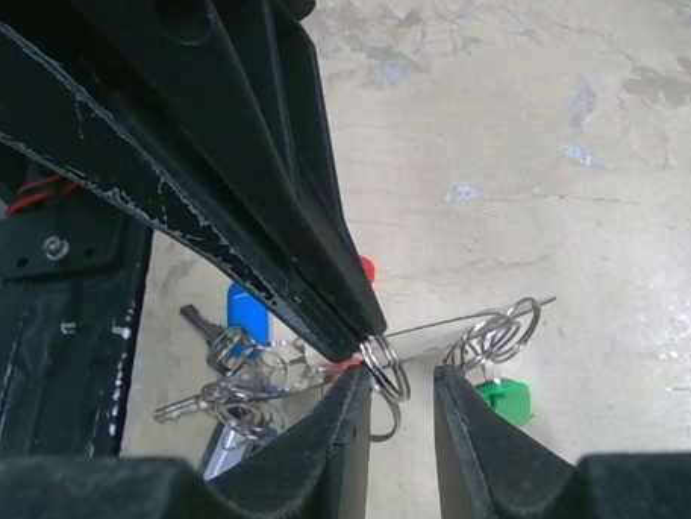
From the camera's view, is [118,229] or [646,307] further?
[118,229]

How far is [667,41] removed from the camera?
15.17 inches

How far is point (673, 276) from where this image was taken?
0.30 metres

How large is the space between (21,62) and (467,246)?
263 millimetres

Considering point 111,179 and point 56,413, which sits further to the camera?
point 56,413

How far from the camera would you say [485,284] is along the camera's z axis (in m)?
0.33

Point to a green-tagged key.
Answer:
[503,398]

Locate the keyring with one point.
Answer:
[497, 342]

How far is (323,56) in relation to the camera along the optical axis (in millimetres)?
445

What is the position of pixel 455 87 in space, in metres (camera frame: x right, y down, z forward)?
(0.069, -0.107, 0.404)

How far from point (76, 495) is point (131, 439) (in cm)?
31.5

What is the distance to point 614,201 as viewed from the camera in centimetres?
33.5

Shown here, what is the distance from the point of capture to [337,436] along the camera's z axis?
0.10 m

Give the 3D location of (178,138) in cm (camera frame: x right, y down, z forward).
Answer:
(-3.0, -2.2, 12.2)

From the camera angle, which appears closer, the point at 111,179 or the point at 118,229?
the point at 111,179

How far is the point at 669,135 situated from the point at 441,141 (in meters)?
0.13

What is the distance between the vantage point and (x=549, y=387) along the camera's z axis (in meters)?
0.29

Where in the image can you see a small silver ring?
(384, 368)

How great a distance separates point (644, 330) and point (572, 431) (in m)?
0.06

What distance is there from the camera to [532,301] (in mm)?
315
